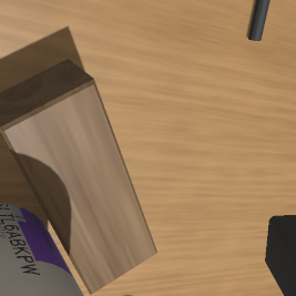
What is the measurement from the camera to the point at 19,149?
0.162 metres

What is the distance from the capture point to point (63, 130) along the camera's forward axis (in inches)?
6.60

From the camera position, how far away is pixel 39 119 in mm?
161

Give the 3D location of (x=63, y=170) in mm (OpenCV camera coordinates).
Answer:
(-34, 9, 176)

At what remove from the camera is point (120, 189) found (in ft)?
0.641

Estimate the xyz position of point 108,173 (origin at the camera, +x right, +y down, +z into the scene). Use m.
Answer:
(-0.017, 0.011, 0.188)

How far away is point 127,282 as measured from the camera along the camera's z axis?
0.890 ft

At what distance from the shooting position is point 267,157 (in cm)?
28.5

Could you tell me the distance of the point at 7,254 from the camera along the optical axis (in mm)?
167

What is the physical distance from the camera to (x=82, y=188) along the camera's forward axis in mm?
185

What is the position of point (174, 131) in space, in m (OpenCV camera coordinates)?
(0.014, -0.009, 0.237)

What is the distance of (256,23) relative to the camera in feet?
0.742
